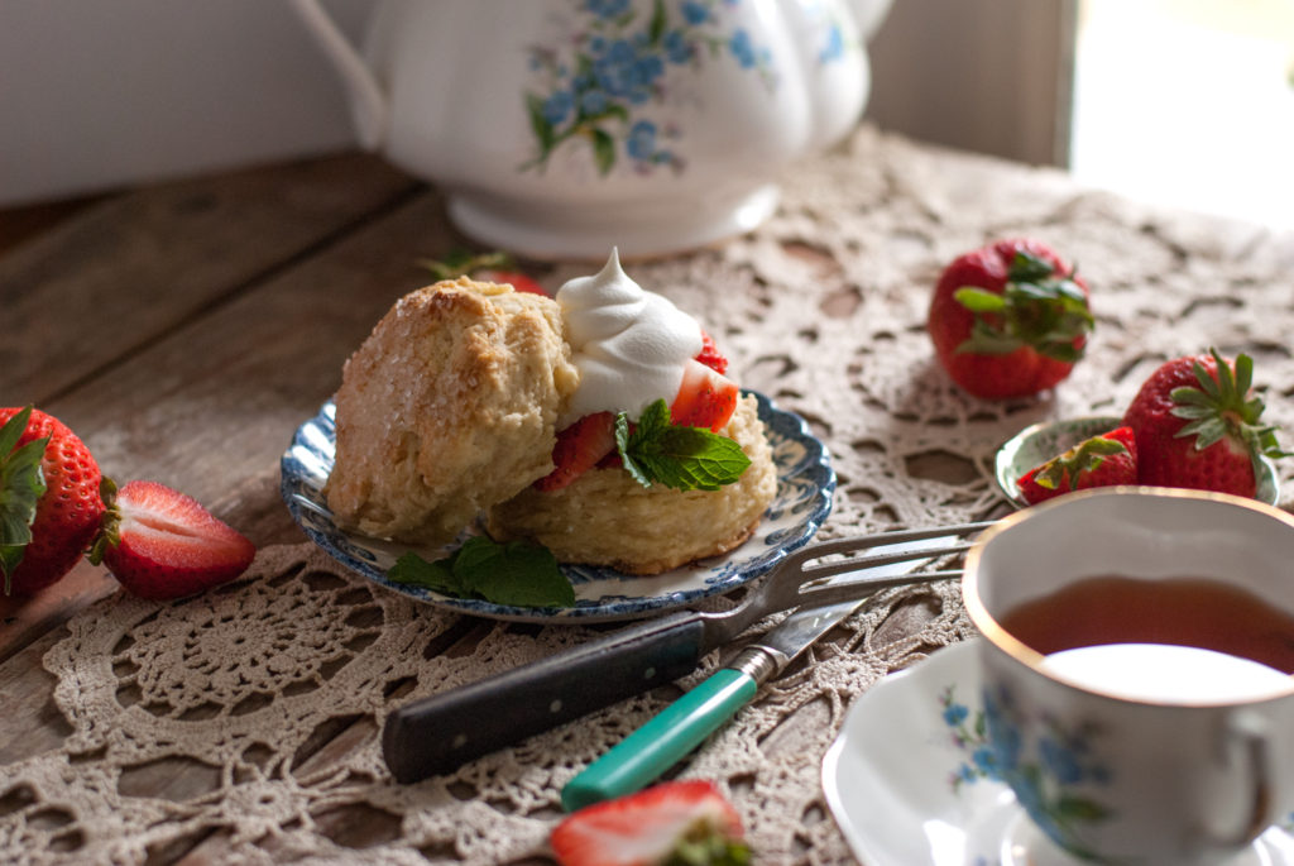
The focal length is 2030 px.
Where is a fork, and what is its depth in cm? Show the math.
Pixel: (641, 655)
Opposite edges: (387, 754), (987, 521)
Apparent span = sqrt((987 - 387)**2 + (754 - 521)**2) = 644 px
True span ~ 15.7 cm
Distance = focal length * true span / apparent span = 2030 * 15.7 / 644 = 49.5 cm
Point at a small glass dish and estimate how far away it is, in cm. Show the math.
Pixel: (1067, 439)
Opposite edges: (1002, 446), (1274, 470)
Apparent span = sqrt((1274 - 1002)**2 + (470 - 446)**2) = 273 px
True span ~ 8.1 cm
Distance = focal length * true span / apparent span = 2030 * 8.1 / 273 = 60.2 cm
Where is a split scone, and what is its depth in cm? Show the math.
Pixel: (550, 425)
Opposite edges: (336, 401), (771, 455)
Apparent span = sqrt((771 - 336)**2 + (455 - 401)**2) = 438 px
True span ~ 11.7 cm
Distance = focal length * true span / apparent span = 2030 * 11.7 / 438 = 54.2 cm
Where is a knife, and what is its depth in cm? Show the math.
Pixel: (714, 701)
Opposite edges: (568, 809), (929, 540)
Apparent span = sqrt((929 - 568)**2 + (809 - 540)**2) = 450 px
True span ~ 10.9 cm
Distance = focal length * true span / apparent span = 2030 * 10.9 / 450 = 49.2 cm
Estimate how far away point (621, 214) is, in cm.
75.9
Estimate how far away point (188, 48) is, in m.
0.858
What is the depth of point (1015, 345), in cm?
64.6
